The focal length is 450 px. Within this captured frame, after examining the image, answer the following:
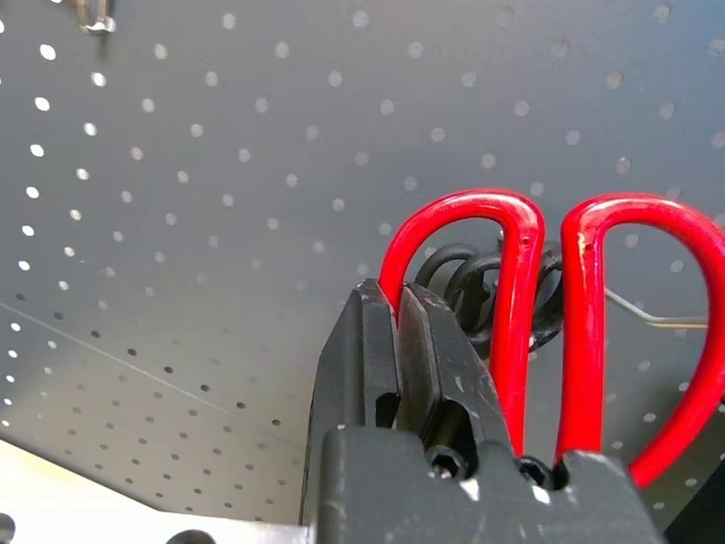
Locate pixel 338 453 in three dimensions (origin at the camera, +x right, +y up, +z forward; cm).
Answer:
(-0.3, -2.2, 5.6)

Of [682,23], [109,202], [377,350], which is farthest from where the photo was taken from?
[109,202]

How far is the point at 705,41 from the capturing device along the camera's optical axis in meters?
0.147

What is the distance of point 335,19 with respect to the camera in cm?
16.2

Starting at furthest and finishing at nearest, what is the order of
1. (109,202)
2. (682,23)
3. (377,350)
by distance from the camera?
(109,202) > (682,23) > (377,350)

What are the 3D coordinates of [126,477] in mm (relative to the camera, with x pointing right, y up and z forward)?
(-165, -143, 319)

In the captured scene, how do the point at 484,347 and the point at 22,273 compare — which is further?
the point at 22,273

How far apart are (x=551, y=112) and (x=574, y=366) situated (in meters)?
0.109

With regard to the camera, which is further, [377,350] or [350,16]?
[350,16]

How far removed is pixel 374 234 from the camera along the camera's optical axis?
0.199m

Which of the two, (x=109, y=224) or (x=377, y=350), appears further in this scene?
(x=109, y=224)

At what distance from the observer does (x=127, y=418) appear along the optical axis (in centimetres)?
29.0

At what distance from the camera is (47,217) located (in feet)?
0.743

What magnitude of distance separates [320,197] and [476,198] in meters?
0.101

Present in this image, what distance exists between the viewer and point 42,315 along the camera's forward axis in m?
0.260

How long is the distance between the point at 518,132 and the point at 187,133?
0.447ft

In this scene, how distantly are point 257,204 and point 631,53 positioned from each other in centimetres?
15.4

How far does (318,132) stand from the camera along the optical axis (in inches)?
7.18

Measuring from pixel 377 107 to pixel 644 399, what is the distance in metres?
0.184

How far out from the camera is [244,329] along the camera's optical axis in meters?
0.238

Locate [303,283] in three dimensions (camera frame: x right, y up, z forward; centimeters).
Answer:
(-2.7, -0.4, 21.8)

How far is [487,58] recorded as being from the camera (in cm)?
15.9

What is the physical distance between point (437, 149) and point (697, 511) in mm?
241
